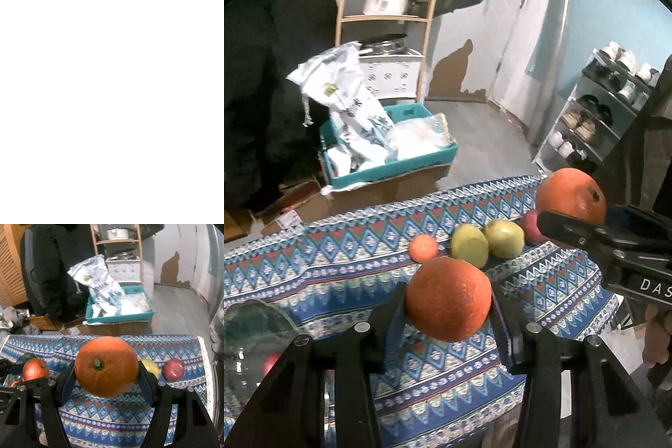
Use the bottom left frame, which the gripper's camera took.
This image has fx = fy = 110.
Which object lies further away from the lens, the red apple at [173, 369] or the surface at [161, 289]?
The surface at [161, 289].
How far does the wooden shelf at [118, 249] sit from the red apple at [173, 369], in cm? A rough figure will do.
95 centimetres.
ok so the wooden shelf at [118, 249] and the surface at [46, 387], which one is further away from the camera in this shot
The wooden shelf at [118, 249].
